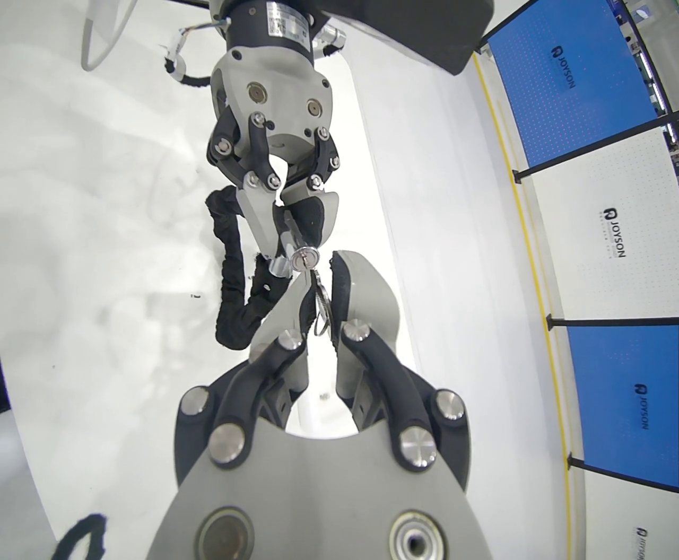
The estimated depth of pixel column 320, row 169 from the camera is 17.5 centimetres.
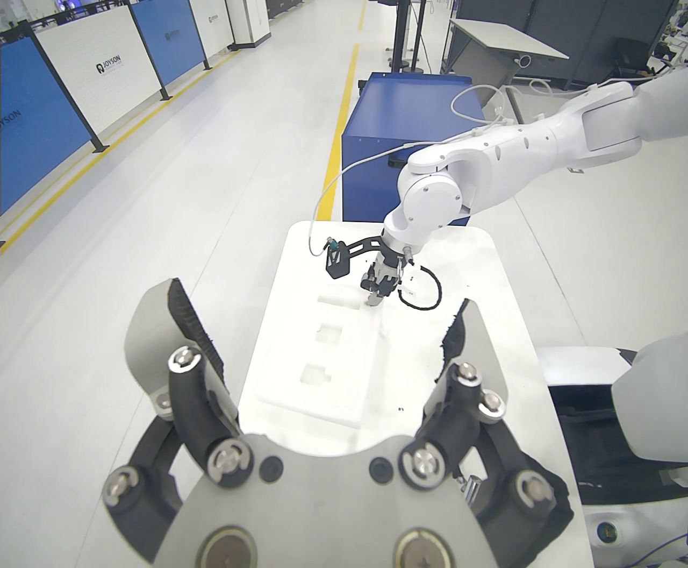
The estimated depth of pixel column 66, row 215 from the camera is 192.3 centimetres.
